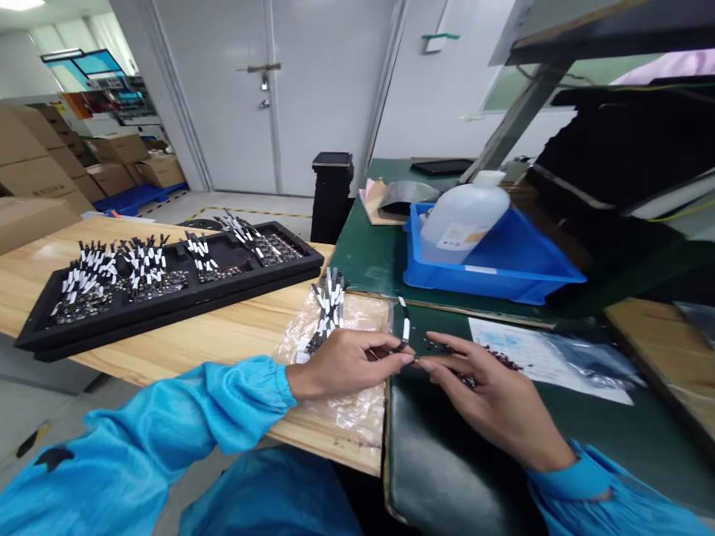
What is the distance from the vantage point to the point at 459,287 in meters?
0.49

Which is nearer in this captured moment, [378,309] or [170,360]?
[170,360]

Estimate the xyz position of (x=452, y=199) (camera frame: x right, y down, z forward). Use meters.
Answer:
(0.145, -0.150, 0.456)

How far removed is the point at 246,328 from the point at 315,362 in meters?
0.16

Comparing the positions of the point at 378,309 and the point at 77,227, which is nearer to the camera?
the point at 378,309

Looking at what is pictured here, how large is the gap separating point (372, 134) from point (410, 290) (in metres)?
1.99

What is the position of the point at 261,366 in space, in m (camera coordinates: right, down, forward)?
(-0.108, 0.151, 0.257)

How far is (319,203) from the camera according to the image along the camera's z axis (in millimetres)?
1141

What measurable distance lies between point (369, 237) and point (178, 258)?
454mm

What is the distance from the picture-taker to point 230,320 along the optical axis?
0.37 metres

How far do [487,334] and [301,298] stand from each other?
29.2 centimetres

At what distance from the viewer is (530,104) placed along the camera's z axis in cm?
79.6

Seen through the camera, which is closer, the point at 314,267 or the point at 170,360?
the point at 170,360

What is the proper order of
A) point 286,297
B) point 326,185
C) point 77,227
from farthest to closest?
point 326,185, point 77,227, point 286,297

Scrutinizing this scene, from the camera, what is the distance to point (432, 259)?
52.7 centimetres

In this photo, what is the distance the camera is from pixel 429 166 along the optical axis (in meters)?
1.09

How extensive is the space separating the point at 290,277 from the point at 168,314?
0.23 meters

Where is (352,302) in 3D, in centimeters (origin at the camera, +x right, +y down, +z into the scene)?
(-1.1, 8.0, 44.1)

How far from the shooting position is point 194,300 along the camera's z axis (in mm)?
330

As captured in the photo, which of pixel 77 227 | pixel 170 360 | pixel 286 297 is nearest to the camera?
pixel 170 360

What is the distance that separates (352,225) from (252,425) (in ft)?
1.92

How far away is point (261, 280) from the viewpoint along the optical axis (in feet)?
1.29

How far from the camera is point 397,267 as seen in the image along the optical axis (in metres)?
0.53
